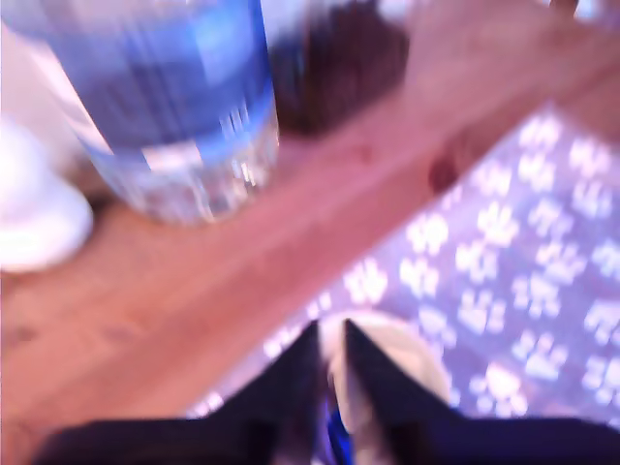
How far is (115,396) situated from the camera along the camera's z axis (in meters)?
0.26

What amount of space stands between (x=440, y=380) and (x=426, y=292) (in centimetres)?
9.5

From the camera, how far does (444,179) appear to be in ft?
1.10

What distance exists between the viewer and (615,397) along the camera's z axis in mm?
247

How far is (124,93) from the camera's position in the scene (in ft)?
0.70

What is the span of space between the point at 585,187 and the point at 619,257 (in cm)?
5.7

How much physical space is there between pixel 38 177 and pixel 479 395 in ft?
0.94

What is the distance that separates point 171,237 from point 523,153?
270 mm

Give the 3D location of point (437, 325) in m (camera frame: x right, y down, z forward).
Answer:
(0.079, 0.058, 0.273)

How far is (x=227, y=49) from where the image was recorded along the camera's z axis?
22.2cm

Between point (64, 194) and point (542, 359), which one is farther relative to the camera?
point (64, 194)

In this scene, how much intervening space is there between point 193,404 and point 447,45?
0.39 metres

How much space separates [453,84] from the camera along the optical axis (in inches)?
15.54

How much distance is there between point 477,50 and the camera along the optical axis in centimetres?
41.9

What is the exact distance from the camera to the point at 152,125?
23.4 centimetres

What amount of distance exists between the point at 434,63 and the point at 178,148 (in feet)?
0.89

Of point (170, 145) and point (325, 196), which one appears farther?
point (325, 196)

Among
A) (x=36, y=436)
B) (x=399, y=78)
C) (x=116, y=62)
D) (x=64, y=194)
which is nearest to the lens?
(x=116, y=62)

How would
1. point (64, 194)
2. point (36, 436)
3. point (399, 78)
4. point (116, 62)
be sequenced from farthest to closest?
point (399, 78) > point (64, 194) > point (36, 436) > point (116, 62)

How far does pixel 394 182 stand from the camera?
0.34m

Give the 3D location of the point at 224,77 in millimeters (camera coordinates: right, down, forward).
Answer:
(-45, -82, 233)

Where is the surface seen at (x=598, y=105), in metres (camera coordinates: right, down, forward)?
(0.244, -0.108, 0.372)
